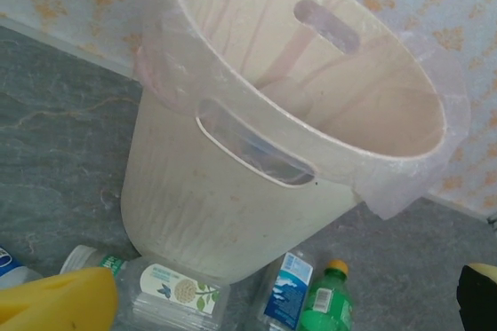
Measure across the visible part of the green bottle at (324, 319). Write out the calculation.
Actual span ≈ 6.0 cm
Edges: (304, 310), (350, 330)
Span in pixels = √((350 - 304)² + (330 - 310)²) = 50 px
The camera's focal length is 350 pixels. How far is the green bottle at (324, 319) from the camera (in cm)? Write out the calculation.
Depth = focal length · actual span / span in pixels = 350 · 6.0 / 50 = 42.0 cm
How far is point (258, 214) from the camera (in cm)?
27.2
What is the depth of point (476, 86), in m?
0.62
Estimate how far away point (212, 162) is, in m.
0.25
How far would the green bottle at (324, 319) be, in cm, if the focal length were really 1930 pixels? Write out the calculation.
Depth = focal length · actual span / span in pixels = 1930 · 6.0 / 50 = 231.6 cm
